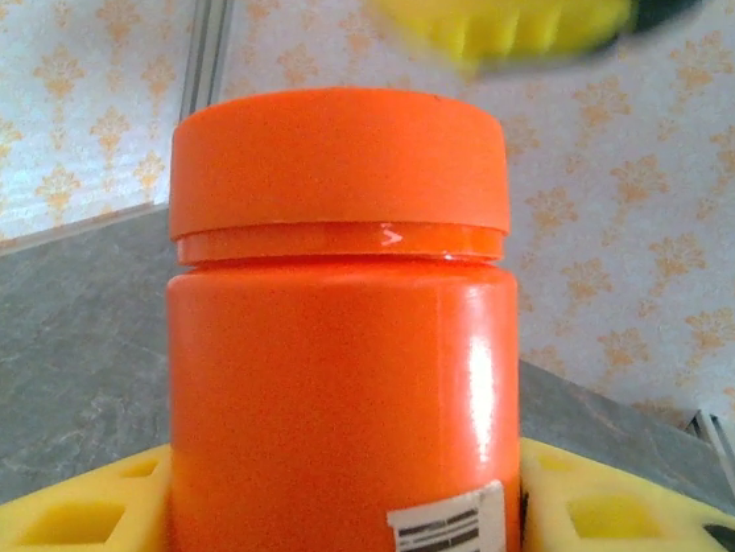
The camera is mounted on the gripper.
**How far is point [126, 95] from me, looking through this camera?
(A) 108.9 centimetres
(B) 60.3 centimetres**
B

**Who's farther from the camera here, point [82, 390] or point [590, 395]?
(A) point [590, 395]
(B) point [82, 390]**
A

**Tell me which of point [618, 338] and point [41, 171] sits nearer to the lens.
(A) point [41, 171]
(B) point [618, 338]**
A

**Work out how far point [618, 338] is from point [697, 388].
(A) 10.3 centimetres
(B) 15.2 centimetres**
A

**Let me know the depth of point [589, 349].
(A) 275.6 centimetres
(B) 63.8 centimetres
(C) 132.6 centimetres
(D) 30.7 centimetres**
B

